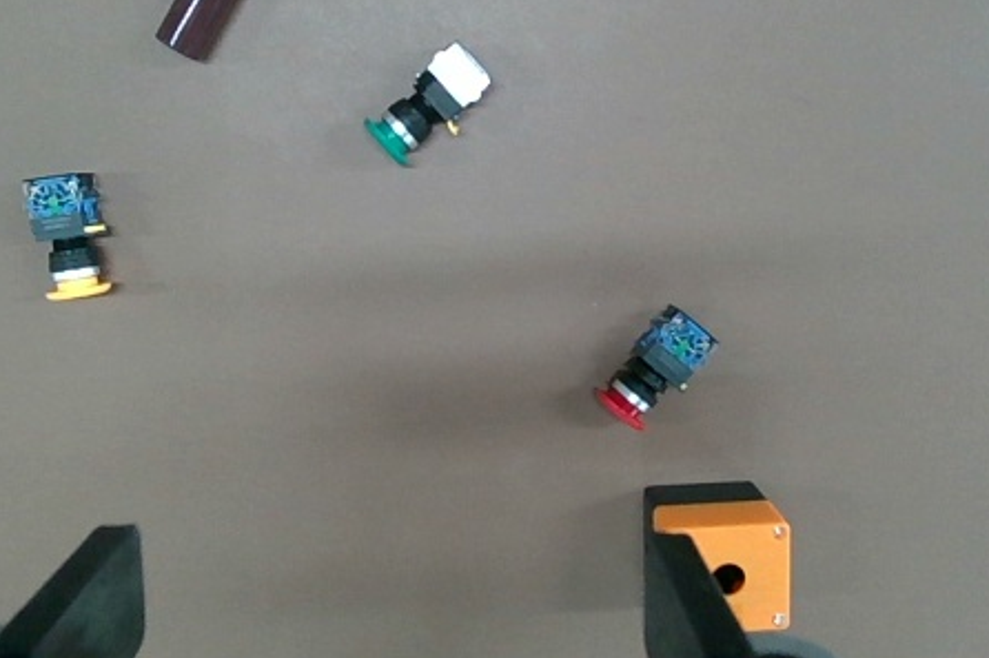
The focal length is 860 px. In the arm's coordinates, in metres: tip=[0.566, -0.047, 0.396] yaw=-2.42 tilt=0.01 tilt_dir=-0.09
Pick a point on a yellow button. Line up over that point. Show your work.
Yellow button: at (69, 235)
Spot straight below the gripper: (440, 264)
Offset right in the image: about -0.228 m
Offset up in the image: about 0.026 m
Image right, in the arm's axes = (cos(yaw), sin(yaw)) = (cos(-2.42), sin(-2.42)) = (-0.751, -0.661)
Image up, in the arm's axes = (-sin(yaw), cos(yaw)) = (0.661, -0.751)
Move = offset right * image right + offset up * image up = -0.228 * (-0.751, -0.661) + 0.026 * (0.661, -0.751) = (0.188, 0.131) m
Target = tip + move = (0.566, -0.047) + (0.188, 0.131) = (0.754, 0.084) m
Length of the move = sqrt(0.188^2 + 0.131^2) = 0.229 m
Lined up before moving (within 0.02 m)? 0.229 >= 0.02, so no
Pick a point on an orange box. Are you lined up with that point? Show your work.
Orange box: at (730, 559)
Spot straight below the gripper: (440, 264)
Offset right in the image: about 0.175 m
Offset up in the image: about -0.178 m
Image right, in the arm's axes = (cos(yaw), sin(yaw)) = (cos(-2.42), sin(-2.42)) = (-0.751, -0.661)
Image up, in the arm's axes = (-sin(yaw), cos(yaw)) = (0.661, -0.751)
Move = offset right * image right + offset up * image up = 0.175 * (-0.751, -0.661) + (-0.178) * (0.661, -0.751) = (-0.249, 0.018) m
Target = tip + move = (0.566, -0.047) + (-0.249, 0.018) = (0.317, -0.029) m
Length of the move = sqrt((-0.249)^2 + 0.018^2) = 0.250 m
Lined up (within 0.02 m)? 0.250 >= 0.02, so no
